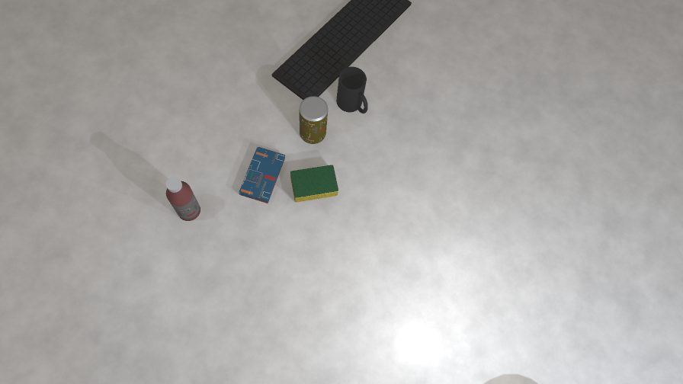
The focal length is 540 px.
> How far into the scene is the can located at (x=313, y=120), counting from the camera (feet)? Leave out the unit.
4.0
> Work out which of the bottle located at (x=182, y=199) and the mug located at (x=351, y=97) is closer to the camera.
bottle
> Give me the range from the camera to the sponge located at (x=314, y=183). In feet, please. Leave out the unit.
4.1
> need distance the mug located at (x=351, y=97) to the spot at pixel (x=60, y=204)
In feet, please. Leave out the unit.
2.4
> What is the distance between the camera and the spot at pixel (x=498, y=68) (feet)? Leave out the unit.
4.8
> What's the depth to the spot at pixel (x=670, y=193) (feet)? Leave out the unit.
4.4
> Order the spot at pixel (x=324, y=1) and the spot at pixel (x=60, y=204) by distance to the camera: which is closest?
spot at pixel (x=60, y=204)
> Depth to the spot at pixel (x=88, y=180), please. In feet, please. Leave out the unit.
4.1
